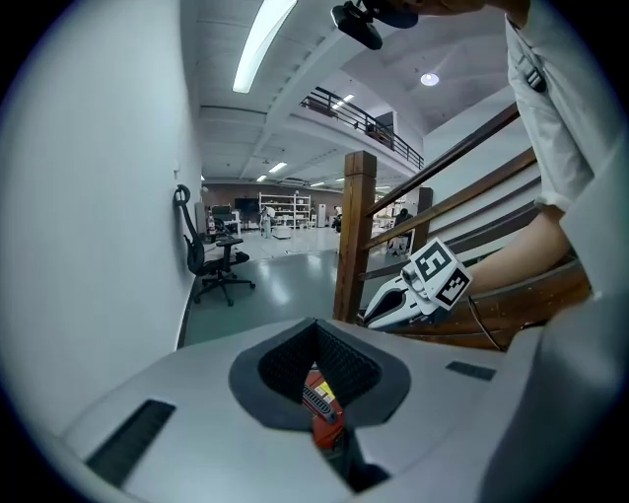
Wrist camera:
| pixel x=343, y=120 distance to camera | 111.2 inches |
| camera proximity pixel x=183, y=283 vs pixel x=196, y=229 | pixel x=183, y=283 |
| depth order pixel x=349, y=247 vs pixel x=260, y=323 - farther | pixel x=260, y=323 |
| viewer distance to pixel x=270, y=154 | 147.7 inches |
